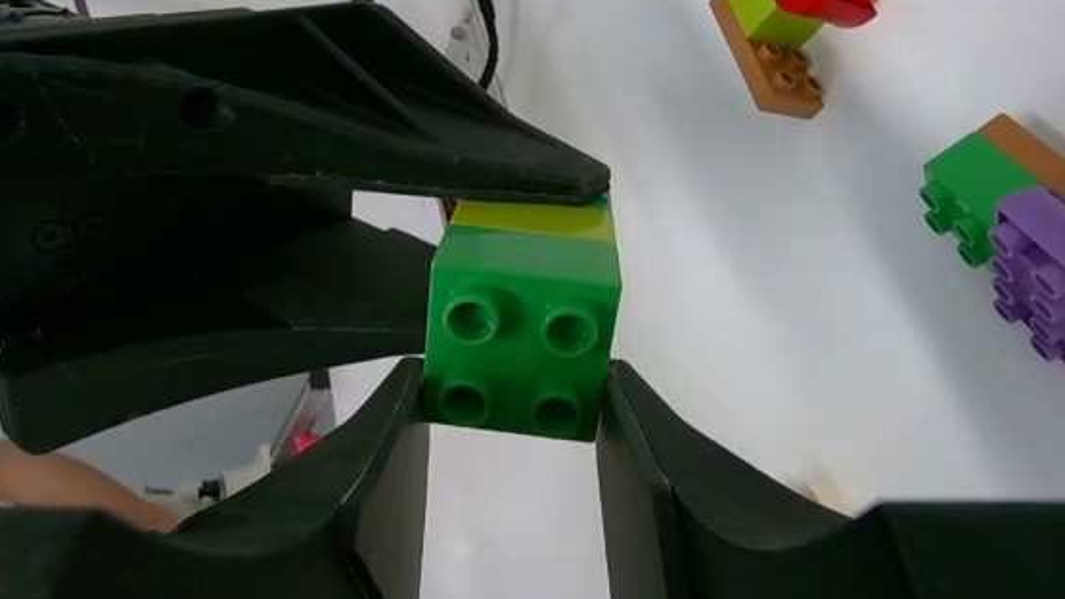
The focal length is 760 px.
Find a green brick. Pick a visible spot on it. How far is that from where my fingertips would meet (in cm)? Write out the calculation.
Where the fingertips would meet: pixel (515, 375), depth ≈ 14.9 cm
Green brick: pixel (972, 175), depth ≈ 22.8 cm
Ahead = object depth − fingertip depth = 22.8 − 14.9 = 7.9 cm
Right of the fingertips ≈ 13.8 cm
Down from the fingertips ≈ -4.9 cm
Straight-line distance = √(ahead² + right² + down²) = √(7.9² + 13.8² + (-4.9)²) = 16.6 cm
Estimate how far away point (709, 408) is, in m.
0.374
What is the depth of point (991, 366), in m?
0.256
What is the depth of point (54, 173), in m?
0.131
